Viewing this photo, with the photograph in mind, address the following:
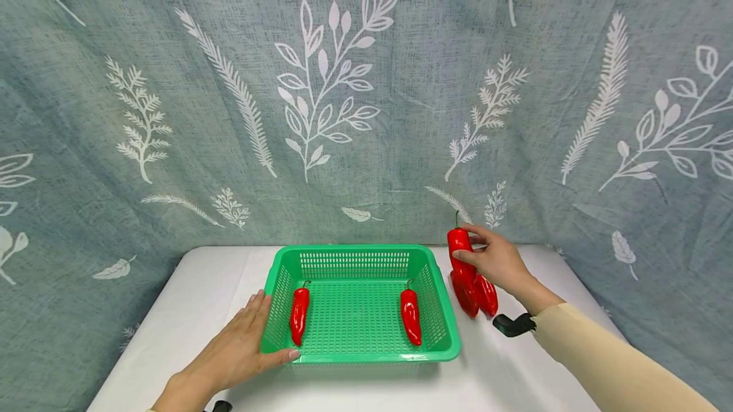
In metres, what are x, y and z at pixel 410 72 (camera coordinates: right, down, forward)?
(0.080, -0.222, 0.426)

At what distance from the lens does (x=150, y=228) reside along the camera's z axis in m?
0.624

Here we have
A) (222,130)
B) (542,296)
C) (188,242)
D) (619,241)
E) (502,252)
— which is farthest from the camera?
(188,242)

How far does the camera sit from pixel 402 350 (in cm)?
55.3

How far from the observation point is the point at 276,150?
53.3 cm

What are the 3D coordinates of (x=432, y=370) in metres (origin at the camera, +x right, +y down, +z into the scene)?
(0.139, 0.341, 0.527)

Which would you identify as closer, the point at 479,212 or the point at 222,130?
the point at 222,130

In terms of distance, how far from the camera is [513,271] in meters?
0.428

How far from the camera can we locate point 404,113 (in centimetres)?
48.0

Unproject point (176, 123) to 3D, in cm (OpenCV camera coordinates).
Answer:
(-32.2, -16.1, 50.4)

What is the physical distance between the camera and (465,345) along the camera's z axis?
56.2 cm

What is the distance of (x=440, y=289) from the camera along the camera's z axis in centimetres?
55.2

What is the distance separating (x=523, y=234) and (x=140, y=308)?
94.7 cm

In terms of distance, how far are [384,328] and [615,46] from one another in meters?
0.658

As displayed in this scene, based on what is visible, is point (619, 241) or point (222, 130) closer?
point (222, 130)

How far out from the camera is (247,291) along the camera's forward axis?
680 mm

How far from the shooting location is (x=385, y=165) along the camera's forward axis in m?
0.579

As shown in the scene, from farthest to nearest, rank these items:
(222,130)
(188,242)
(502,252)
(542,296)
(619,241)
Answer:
(188,242) > (619,241) > (222,130) > (502,252) > (542,296)

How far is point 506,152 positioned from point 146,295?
2.809 feet

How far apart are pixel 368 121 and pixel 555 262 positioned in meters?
0.638

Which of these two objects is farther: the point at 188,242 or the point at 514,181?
the point at 188,242

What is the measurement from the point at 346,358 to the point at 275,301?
0.602 ft

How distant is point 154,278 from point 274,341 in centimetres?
35.3
